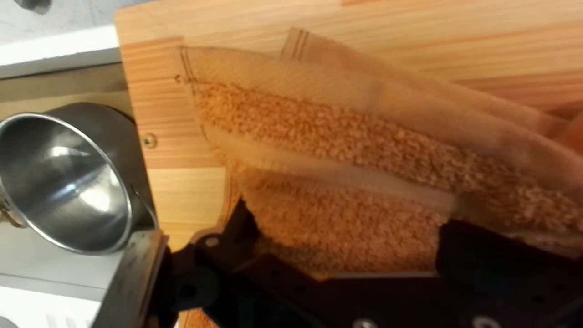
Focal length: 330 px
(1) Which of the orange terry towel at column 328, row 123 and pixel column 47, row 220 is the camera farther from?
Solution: pixel column 47, row 220
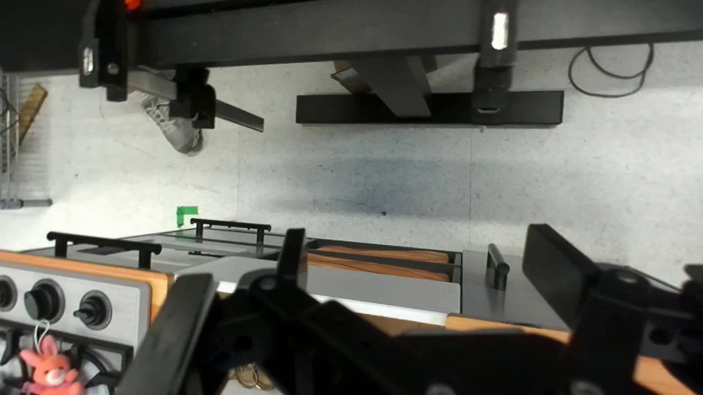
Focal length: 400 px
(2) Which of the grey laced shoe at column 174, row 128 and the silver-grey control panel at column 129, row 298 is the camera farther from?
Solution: grey laced shoe
